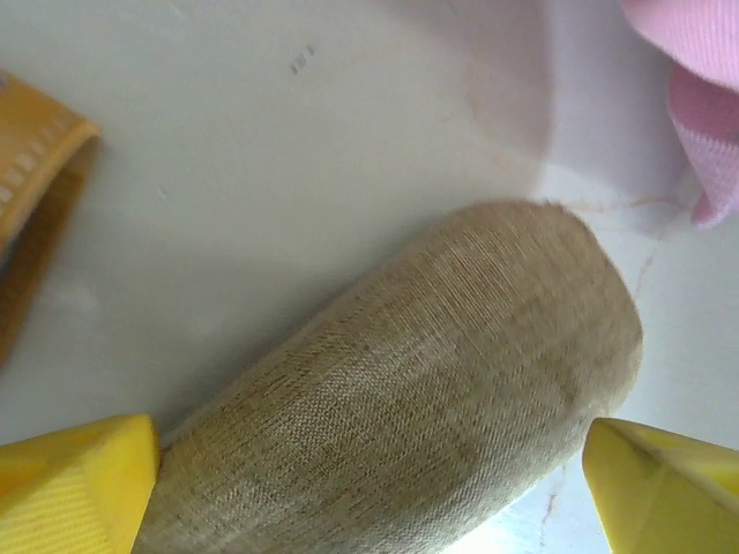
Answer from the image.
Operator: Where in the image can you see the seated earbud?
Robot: not found
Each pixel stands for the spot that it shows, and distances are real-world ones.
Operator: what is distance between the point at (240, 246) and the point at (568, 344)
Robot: ~3.2 inches
